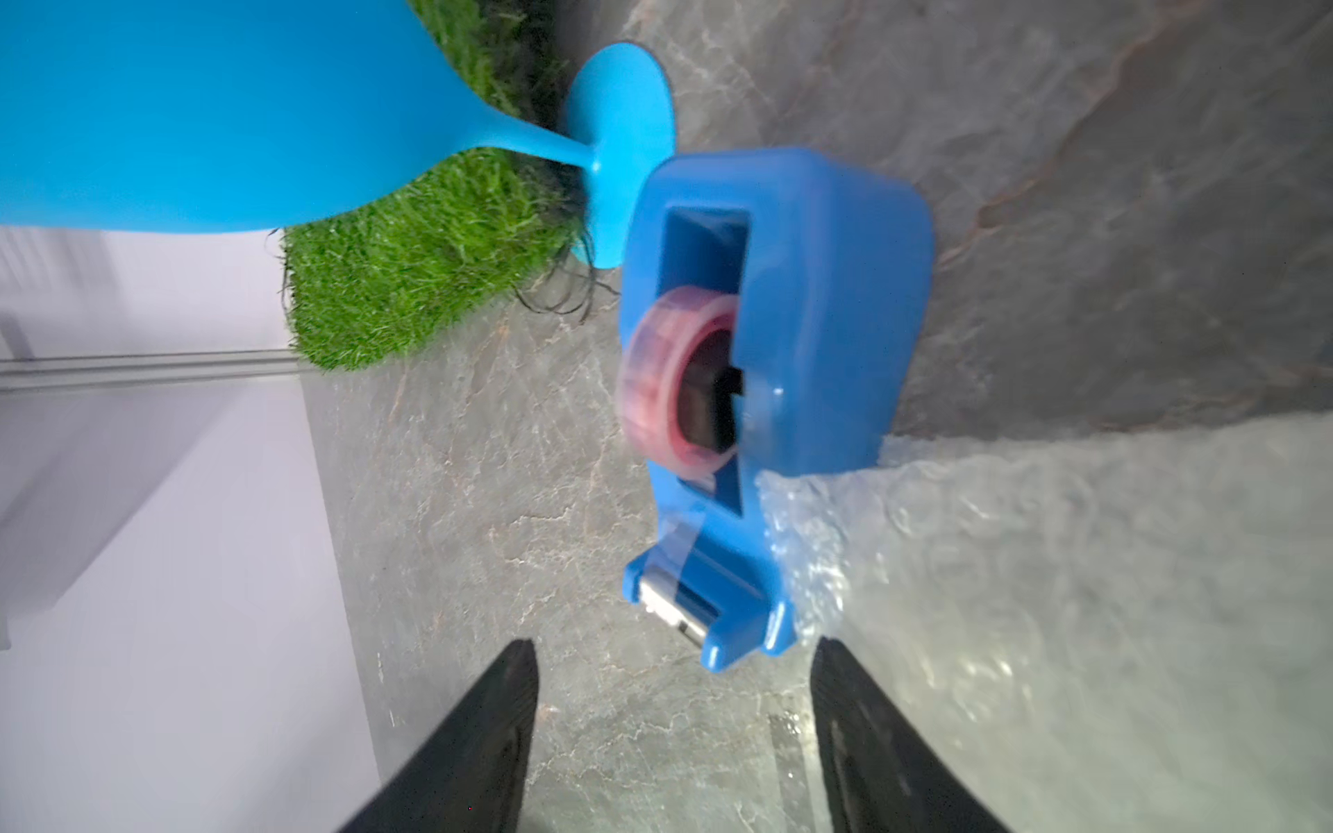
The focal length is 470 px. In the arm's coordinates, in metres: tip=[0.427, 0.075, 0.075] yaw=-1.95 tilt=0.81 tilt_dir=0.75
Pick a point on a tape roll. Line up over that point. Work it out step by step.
Tape roll: at (691, 314)
Where the gripper would land: (761, 605)
Gap right in the picture ≈ -0.005 m
Gap up in the picture ≈ 0.068 m
Picture right, in the arm's axes = (cos(yaw), sin(yaw)) = (cos(-1.95), sin(-1.95)) = (-0.370, -0.929)
Picture up, in the arm's axes = (-sin(yaw), cos(yaw)) = (0.929, -0.370)
Move = gap right × picture right + gap up × picture up = -0.005 × (-0.370, -0.929) + 0.068 × (0.929, -0.370) = (0.065, -0.021) m
New position = tip + move = (0.427, 0.075) + (0.065, -0.021) = (0.492, 0.054) m
Distance to move = √(0.065² + (-0.021)²) = 0.068 m
Already lined up (within 0.02 m)? 0.068 ≥ 0.02, so no
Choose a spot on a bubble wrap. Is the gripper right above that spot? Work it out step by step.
Bubble wrap: at (1080, 600)
Where the gripper would land: (761, 605)
Gap right in the picture ≈ 0.059 m
Gap up in the picture ≈ 0.013 m
Picture right, in the arm's axes = (cos(yaw), sin(yaw)) = (cos(-1.95), sin(-1.95)) = (-0.370, -0.929)
Picture up, in the arm's axes = (-sin(yaw), cos(yaw)) = (0.929, -0.370)
Move = gap right × picture right + gap up × picture up = 0.059 × (-0.370, -0.929) + 0.013 × (0.929, -0.370) = (-0.010, -0.060) m
New position = tip + move = (0.427, 0.075) + (-0.010, -0.060) = (0.417, 0.015) m
Distance to move = √((-0.010)² + (-0.060)²) = 0.061 m
Lined up (within 0.02 m)? 0.061 ≥ 0.02, so no
